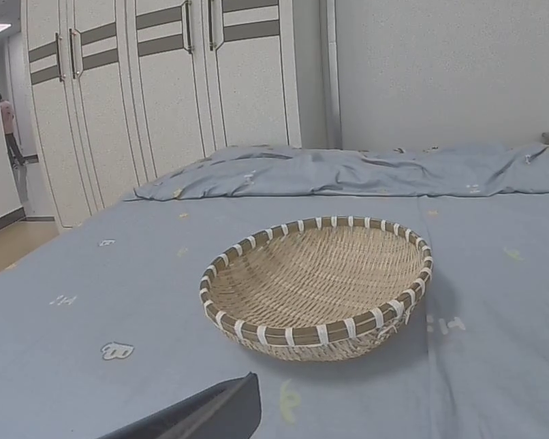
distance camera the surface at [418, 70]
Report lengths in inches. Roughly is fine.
64 in from the camera.
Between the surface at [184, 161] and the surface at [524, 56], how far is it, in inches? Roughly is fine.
They're about 70 in apart.
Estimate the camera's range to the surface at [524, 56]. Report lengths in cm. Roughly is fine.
That's 140 cm.
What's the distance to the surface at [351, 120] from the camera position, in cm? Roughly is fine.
It's about 186 cm away.
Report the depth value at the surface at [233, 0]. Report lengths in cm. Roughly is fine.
I'd estimate 134 cm.
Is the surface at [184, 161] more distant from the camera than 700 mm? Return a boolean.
True
